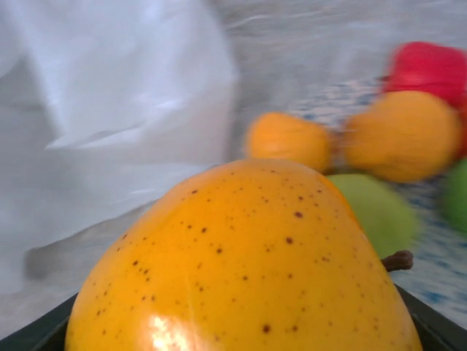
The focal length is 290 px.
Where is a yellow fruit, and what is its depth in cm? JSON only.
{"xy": [404, 140], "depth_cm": 17.9}
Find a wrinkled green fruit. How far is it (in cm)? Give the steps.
Location: (454, 195)
Edge pixels: (454, 167), (454, 228)
Size in the image = 228 - 167 = 61 px
Physical size ≈ 4.0 cm
Depth = focal length × physical size / size in the image = 290 × 4.0 / 61 = 19.0 cm
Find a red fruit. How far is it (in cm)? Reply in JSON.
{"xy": [427, 67], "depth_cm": 20.8}
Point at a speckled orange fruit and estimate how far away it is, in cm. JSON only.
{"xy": [253, 257], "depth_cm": 5.8}
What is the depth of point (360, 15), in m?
0.334
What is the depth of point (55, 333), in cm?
6.2
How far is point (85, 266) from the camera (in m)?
0.246
